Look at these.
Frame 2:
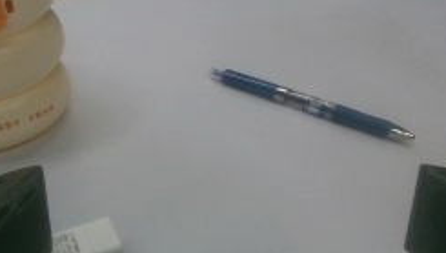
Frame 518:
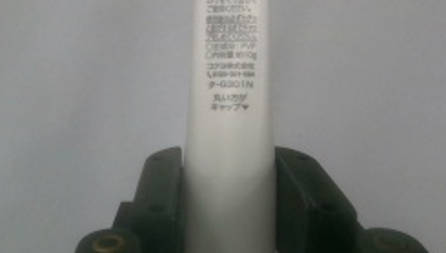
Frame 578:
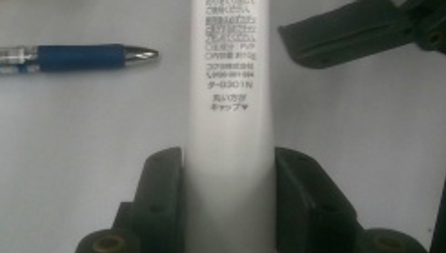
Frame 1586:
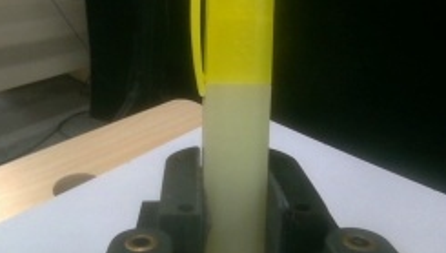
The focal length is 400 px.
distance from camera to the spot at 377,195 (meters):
0.41
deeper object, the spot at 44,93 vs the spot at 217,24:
spot at 44,93
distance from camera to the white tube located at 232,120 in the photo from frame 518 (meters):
0.09
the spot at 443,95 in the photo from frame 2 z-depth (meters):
0.34
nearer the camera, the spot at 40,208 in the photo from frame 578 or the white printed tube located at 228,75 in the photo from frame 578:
white printed tube located at 228,75 in the photo from frame 578
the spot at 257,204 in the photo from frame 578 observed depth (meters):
0.09
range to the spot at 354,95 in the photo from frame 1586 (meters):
0.72
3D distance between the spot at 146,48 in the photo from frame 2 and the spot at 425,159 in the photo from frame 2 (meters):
0.23
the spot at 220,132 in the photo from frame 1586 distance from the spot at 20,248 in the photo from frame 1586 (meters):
0.26
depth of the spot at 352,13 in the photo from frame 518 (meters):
0.22
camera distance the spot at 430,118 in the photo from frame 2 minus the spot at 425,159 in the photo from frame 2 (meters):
0.04
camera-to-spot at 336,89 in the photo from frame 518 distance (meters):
0.20
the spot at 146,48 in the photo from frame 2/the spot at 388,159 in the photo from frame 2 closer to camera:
spot at 388,159 in the photo from frame 2
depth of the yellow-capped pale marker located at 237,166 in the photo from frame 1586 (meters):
0.09
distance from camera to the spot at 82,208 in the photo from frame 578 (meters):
0.17
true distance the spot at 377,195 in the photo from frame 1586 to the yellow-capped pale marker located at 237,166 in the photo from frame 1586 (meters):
0.36
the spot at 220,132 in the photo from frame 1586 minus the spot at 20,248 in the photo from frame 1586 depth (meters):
-0.19
